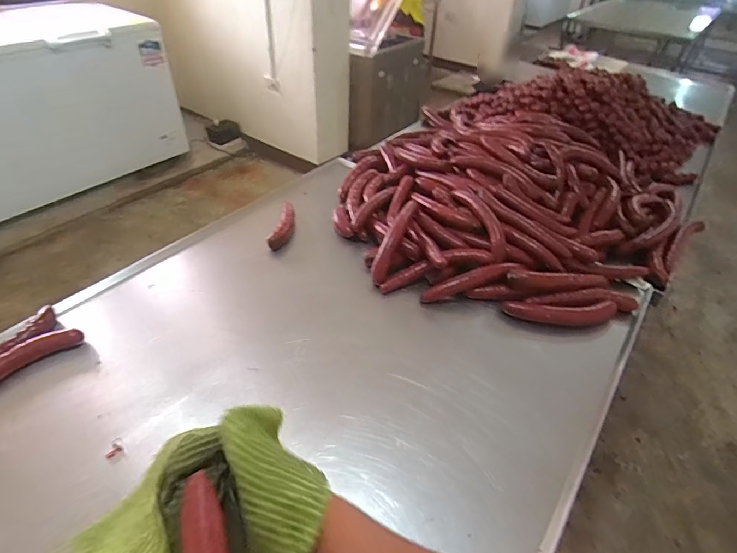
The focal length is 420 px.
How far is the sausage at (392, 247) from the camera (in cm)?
115.0
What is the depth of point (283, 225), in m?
1.244
